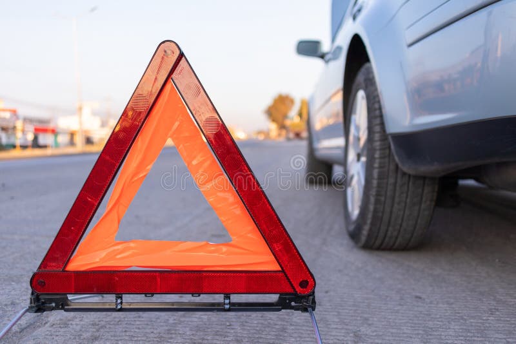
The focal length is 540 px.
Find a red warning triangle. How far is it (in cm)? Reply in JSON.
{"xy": [214, 178], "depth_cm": 91.9}
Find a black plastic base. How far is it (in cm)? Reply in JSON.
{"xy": [168, 306], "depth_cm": 86.6}
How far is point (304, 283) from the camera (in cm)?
88.0
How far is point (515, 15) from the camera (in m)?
0.838
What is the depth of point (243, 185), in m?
0.876
